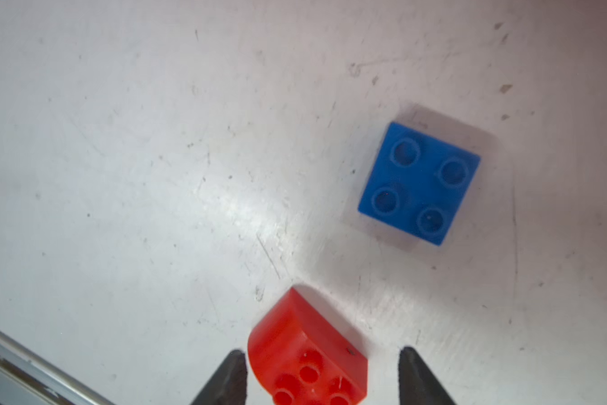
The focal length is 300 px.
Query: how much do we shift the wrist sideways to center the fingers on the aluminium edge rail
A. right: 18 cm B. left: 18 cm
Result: B.
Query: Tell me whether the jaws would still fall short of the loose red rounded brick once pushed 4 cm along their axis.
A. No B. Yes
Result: A.
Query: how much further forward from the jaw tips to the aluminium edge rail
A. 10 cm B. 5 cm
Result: B.
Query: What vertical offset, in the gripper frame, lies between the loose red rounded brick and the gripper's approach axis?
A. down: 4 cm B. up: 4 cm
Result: A.
